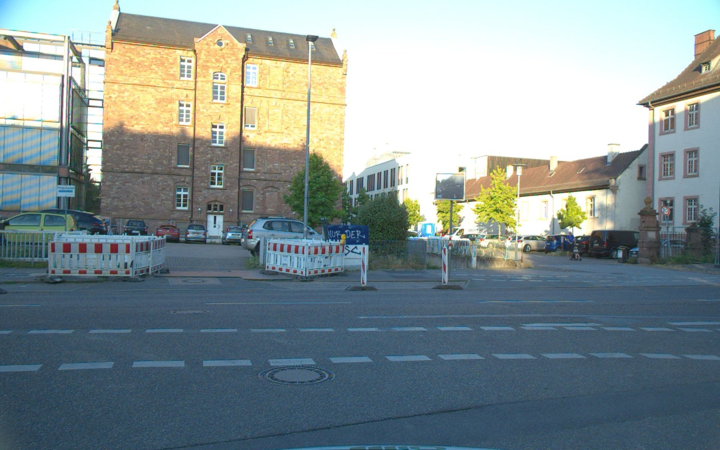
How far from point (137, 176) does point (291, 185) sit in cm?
1417

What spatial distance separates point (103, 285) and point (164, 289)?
171 centimetres

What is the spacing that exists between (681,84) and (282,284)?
131ft

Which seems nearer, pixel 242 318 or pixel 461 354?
pixel 461 354

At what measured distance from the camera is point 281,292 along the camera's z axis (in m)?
15.4

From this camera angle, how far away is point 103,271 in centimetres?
1655

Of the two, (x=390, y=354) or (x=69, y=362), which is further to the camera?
(x=390, y=354)

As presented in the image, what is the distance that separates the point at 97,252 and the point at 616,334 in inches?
528

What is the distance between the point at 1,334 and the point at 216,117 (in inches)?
2023

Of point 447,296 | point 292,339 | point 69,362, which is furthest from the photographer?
point 447,296

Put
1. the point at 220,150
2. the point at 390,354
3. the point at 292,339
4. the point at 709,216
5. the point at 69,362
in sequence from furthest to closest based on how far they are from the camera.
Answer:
the point at 220,150, the point at 709,216, the point at 292,339, the point at 390,354, the point at 69,362

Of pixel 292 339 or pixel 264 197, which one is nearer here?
pixel 292 339

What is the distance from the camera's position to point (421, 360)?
22.2 feet

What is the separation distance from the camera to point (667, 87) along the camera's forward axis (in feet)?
154

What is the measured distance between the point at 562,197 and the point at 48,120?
4749 cm

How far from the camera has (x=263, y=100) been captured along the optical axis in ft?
192

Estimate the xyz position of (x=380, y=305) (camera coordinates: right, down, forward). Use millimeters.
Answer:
(286, 1585, 11959)

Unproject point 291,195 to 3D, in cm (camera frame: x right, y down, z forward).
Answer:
(-661, -221, 5400)

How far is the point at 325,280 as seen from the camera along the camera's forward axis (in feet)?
62.1

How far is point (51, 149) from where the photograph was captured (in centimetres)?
5290

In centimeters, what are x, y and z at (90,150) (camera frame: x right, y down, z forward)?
(-2657, -656, 5843)

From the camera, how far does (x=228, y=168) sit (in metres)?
57.1

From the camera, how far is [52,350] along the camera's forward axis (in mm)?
6677
